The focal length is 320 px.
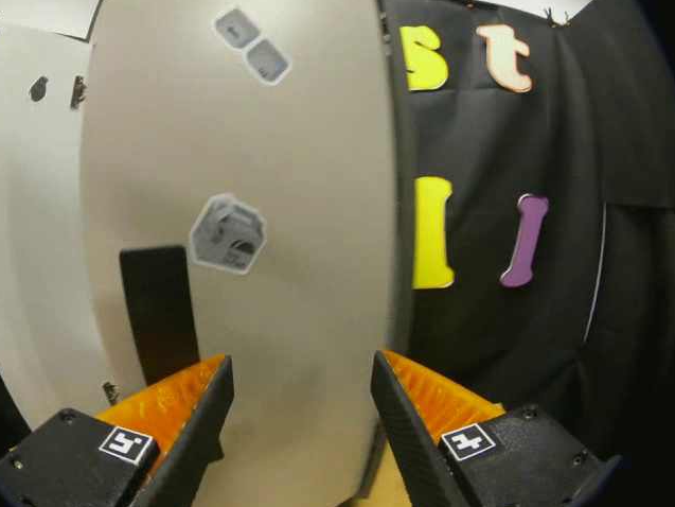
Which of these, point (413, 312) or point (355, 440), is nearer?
point (355, 440)

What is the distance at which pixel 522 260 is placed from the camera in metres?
0.763

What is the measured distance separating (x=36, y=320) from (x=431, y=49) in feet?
3.532

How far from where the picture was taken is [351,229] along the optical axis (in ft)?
0.911

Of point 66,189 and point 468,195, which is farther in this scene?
point 468,195

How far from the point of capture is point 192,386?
0.363 ft

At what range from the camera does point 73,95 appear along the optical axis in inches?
11.47

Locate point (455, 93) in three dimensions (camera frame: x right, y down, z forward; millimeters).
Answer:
(321, -456, 680)

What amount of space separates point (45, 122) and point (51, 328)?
0.348 metres

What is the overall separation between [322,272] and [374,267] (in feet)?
0.155

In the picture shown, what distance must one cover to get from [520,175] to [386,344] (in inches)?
26.84

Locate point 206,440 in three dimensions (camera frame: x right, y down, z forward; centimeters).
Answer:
(-4.6, 8.1, 9.3)

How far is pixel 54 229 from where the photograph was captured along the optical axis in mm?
318

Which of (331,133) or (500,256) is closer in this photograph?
(331,133)

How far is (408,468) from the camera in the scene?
8.2 cm

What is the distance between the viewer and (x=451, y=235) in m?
0.765

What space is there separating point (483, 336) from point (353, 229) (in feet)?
2.446

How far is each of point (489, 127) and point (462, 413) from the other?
31.99 inches

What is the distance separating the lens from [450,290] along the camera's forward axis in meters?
0.798

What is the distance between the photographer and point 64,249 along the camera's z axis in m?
0.339

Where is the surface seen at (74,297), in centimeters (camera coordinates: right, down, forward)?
(-39.9, 8.1, 36.2)
